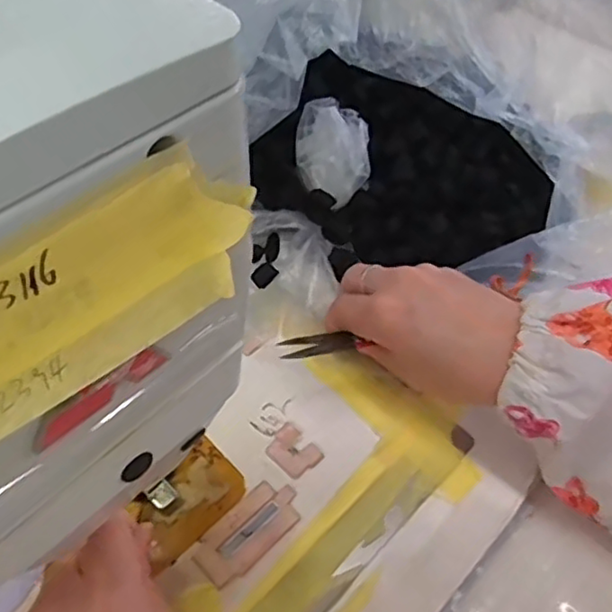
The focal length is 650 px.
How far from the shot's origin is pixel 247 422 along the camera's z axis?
1.166 feet

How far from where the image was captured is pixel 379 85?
428mm

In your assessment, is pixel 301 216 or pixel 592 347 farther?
pixel 301 216

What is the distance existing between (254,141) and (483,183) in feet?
0.508

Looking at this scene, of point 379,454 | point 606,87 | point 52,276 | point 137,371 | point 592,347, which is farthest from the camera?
point 606,87

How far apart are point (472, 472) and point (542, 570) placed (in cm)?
5.5

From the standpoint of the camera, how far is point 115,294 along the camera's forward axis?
13.3 cm

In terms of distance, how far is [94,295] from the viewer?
0.427 feet

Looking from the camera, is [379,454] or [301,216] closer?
[379,454]

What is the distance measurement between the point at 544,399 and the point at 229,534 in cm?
16.0

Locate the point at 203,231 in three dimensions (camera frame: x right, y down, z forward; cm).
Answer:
(-2.2, -1.6, 14.1)

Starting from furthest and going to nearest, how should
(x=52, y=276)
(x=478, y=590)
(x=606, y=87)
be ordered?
1. (x=606, y=87)
2. (x=478, y=590)
3. (x=52, y=276)

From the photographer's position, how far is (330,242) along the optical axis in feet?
1.327

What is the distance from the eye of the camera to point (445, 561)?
1.022 ft

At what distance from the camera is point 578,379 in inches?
10.64

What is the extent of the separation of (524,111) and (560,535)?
256mm

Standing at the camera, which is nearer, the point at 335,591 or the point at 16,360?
the point at 16,360

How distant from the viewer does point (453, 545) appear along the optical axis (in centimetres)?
31.6

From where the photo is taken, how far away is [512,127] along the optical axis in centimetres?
43.1

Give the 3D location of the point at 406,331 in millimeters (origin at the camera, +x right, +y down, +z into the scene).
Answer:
(47, 12, 308)

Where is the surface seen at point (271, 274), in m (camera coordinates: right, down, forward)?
(-0.021, -0.020, 0.399)

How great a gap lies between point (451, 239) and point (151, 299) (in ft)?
0.962

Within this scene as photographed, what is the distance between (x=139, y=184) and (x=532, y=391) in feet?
0.701
